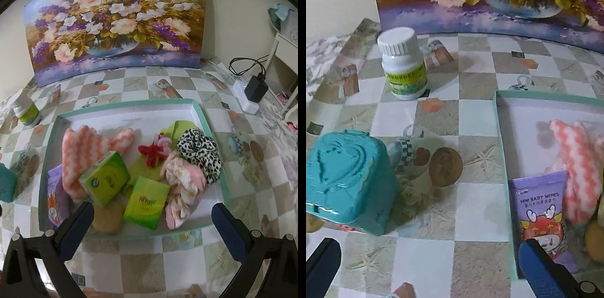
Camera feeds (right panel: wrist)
[request] Please tell me the depth of the teal heart-embossed box at x=343, y=179 as seen from the camera.
[reply] The distance between the lens and the teal heart-embossed box at x=343, y=179 is 15.9 cm.
[request] depth from camera for the surface at x=489, y=176
[reply] From the viewpoint of this photo, the surface at x=489, y=176 is 25.4 cm away.
[request] Please tell me the depth of the white pill bottle at x=401, y=63 as seen from the camera.
[reply] Looking through the camera, the white pill bottle at x=401, y=63 is about 26.8 cm away.
[request] Range to the surface at x=574, y=268?
[reply] Relative to the camera, the surface at x=574, y=268 sits at a depth of 16.9 cm.
[request] Find the distance between the teal heart-embossed box at x=343, y=179 and the white pill bottle at x=401, y=63.
[reply] The 3D distance between the teal heart-embossed box at x=343, y=179 and the white pill bottle at x=401, y=63 comes to 17.5 cm.
[request] The surface at x=554, y=14 further away than the surface at x=475, y=109? Yes or no?
[reply] Yes.
[request] So which is further, the surface at x=325, y=194 or the surface at x=456, y=1?
[reply] Checking the surface at x=325, y=194 against the surface at x=456, y=1, the farther from the camera turns out to be the surface at x=456, y=1.
